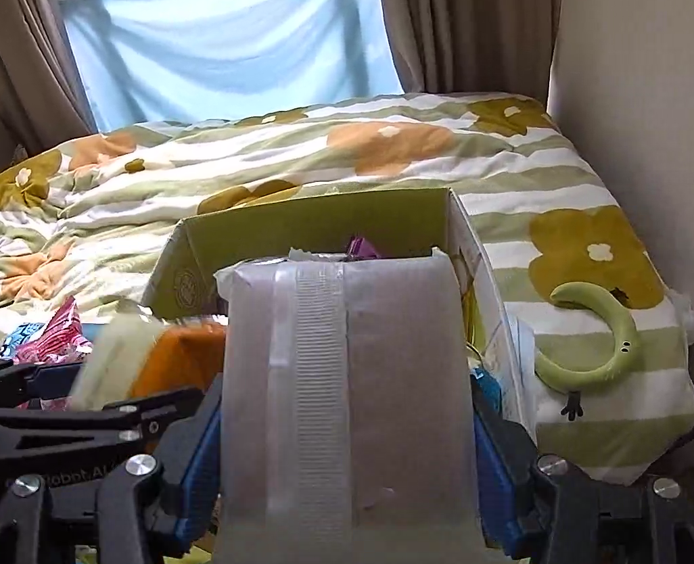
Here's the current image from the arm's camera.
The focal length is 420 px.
From the point at (395, 320) to the flowered quilt at pixel (342, 148) it is 84.7 cm.
The picture puts the point at (551, 294) at a depth of 57.6 cm.
Between the flowered quilt at pixel (342, 148) and the point at (406, 51), the nearer to the camera turns out to be the flowered quilt at pixel (342, 148).
How much farther the point at (230, 257) is than the frosted whitish packet at pixel (342, 412) from the camera: 27.2 cm.
From the viewpoint of this photo, the point at (44, 260) is 90.0 cm away.
From the viewpoint of this photo, the point at (17, 94) is 104.9 cm away.
